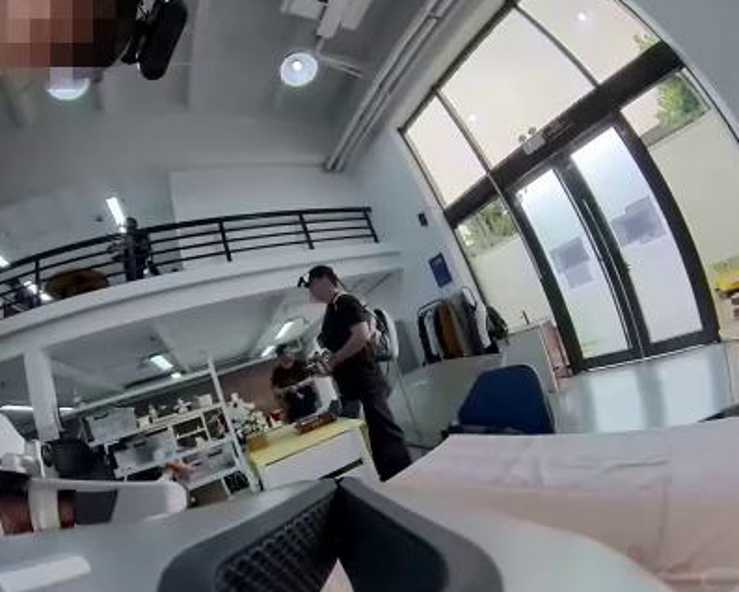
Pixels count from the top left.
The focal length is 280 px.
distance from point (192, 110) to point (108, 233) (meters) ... 3.28
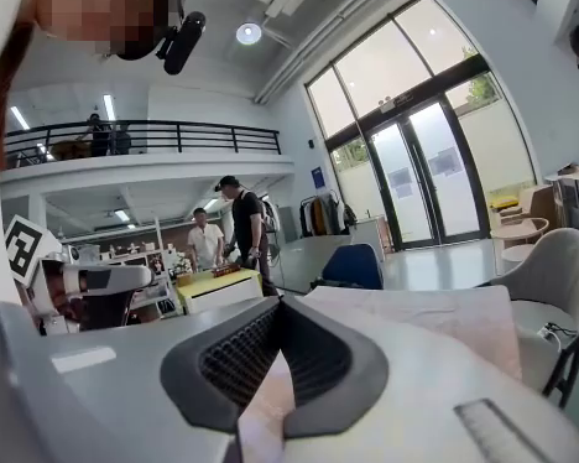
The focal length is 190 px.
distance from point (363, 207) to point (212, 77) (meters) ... 4.98
